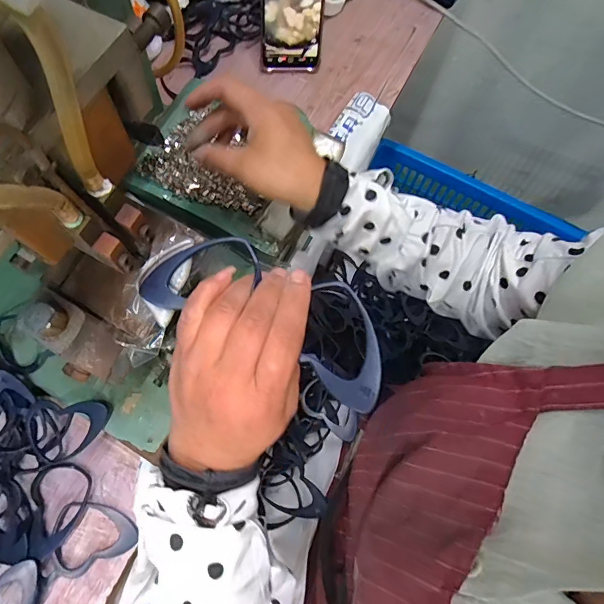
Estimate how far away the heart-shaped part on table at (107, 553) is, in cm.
37.2
